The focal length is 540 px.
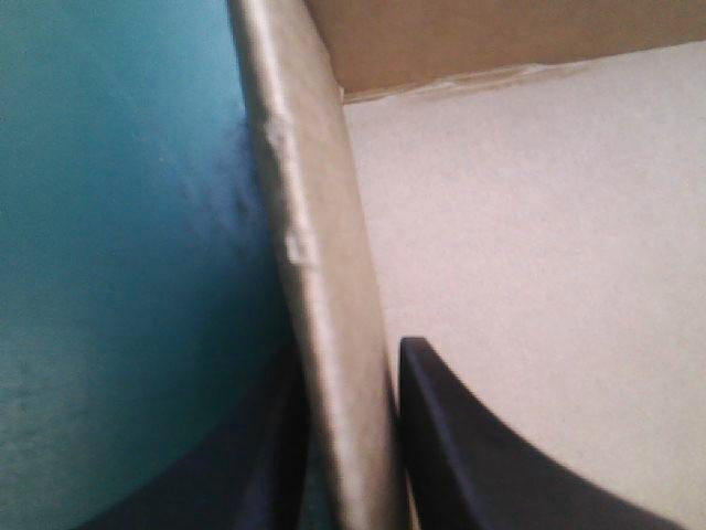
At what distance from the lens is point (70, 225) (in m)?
0.16

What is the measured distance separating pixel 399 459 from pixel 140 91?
127 millimetres

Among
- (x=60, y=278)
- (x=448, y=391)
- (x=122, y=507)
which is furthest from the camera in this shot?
(x=60, y=278)

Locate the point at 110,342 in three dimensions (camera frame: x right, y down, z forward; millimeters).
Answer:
(-70, 31, 162)

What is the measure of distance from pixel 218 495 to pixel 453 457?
0.03 metres

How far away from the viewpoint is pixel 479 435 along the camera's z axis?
0.259 feet

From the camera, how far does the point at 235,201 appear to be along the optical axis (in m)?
0.17

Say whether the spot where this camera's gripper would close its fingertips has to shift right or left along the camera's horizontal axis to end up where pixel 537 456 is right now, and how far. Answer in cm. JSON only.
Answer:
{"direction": "right", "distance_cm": 2.4}

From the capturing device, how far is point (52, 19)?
0.16 m

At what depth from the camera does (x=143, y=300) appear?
16.3cm

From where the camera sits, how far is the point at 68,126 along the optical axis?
0.16 meters

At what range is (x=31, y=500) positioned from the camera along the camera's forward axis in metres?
0.16

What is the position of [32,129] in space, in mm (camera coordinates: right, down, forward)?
(-93, -32, 162)

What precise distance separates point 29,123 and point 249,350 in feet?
0.30

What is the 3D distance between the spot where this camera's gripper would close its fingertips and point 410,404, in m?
0.02

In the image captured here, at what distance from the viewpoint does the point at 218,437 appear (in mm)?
81

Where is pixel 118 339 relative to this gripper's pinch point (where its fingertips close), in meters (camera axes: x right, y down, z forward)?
(-0.069, -0.002, 0.042)

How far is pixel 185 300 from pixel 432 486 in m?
0.10

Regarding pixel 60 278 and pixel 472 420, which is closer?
pixel 472 420

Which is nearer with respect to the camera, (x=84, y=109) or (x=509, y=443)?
(x=509, y=443)

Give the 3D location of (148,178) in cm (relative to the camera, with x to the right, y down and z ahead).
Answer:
(-6.0, -1.8, 16.5)

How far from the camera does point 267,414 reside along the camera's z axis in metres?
0.09

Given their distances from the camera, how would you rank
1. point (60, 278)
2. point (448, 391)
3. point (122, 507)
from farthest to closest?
point (60, 278) > point (448, 391) > point (122, 507)

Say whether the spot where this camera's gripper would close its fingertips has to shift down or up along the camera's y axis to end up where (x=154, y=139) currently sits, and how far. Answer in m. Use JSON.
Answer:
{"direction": "up", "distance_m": 0.061}

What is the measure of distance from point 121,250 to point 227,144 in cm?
4.5

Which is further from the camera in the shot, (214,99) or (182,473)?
(214,99)
